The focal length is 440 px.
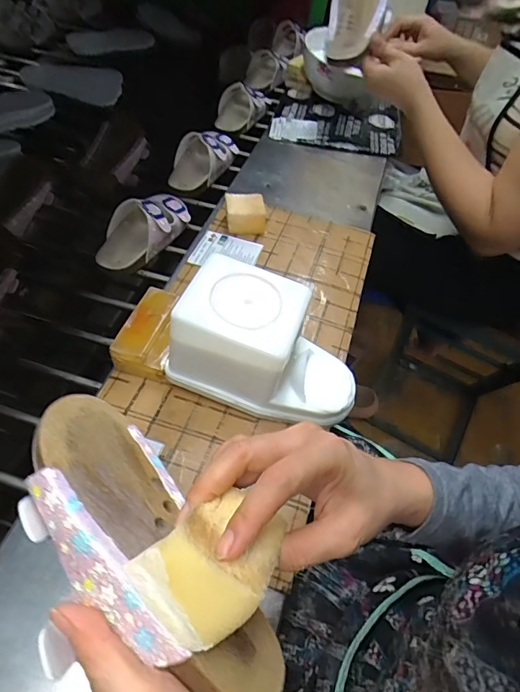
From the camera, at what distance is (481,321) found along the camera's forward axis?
0.902 metres

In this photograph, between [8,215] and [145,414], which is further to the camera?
[8,215]

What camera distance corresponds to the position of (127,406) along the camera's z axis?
44.3 centimetres

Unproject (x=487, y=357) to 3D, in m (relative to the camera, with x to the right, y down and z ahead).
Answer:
(0.553, 0.029, 1.065)

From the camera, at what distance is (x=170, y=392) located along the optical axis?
45.4cm

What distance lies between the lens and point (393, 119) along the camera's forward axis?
2.852 ft

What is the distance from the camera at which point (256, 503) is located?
0.203 metres

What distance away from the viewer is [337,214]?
0.704 meters

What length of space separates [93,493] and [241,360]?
17.9 centimetres

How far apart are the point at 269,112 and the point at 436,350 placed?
814 mm

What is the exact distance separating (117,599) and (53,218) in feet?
2.124

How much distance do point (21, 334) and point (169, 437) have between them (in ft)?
0.870

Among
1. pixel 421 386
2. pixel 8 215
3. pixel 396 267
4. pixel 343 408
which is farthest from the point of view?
pixel 421 386

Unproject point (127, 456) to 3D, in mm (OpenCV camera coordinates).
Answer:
(-84, 70, 277)

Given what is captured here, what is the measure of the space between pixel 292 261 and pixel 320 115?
474 mm

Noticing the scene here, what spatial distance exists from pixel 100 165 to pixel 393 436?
3.444 feet

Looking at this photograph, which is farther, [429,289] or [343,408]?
[429,289]

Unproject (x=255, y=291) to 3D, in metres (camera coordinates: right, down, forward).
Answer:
(-0.004, -0.050, 0.402)

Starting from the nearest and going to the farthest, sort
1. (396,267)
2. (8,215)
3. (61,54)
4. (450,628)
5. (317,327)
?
(450,628) → (317,327) → (8,215) → (396,267) → (61,54)

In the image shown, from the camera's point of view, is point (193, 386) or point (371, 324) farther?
point (371, 324)

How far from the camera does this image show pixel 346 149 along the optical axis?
81.1cm

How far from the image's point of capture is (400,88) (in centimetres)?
63.7

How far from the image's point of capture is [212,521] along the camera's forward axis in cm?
21.4
